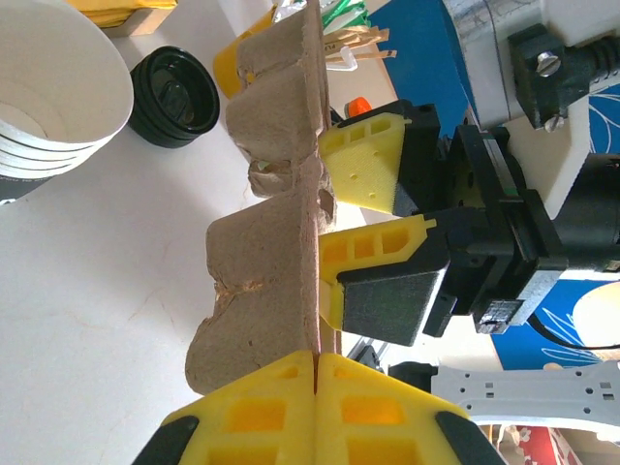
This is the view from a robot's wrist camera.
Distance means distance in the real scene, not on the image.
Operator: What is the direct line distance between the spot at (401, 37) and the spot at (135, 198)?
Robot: 51.5 cm
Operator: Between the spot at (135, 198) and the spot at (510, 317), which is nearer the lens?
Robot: the spot at (510, 317)
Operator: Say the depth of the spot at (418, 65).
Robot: 64.3 cm
